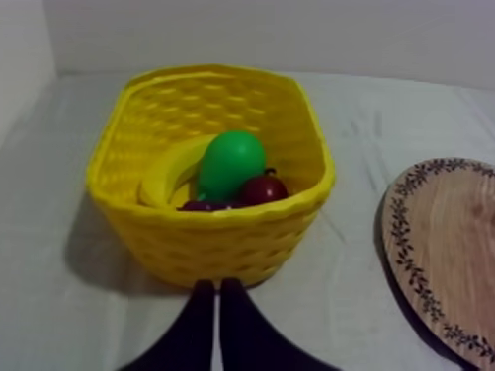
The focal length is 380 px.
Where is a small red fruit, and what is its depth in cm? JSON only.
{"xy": [265, 187], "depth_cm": 34.2}
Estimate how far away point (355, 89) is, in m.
0.59
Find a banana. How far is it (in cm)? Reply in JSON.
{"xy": [173, 170], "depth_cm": 39.7}
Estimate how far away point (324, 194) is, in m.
0.25
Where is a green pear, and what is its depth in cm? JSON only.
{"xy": [230, 163], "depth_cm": 35.8}
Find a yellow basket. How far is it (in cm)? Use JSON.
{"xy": [204, 238], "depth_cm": 24.3}
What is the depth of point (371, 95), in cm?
57.3
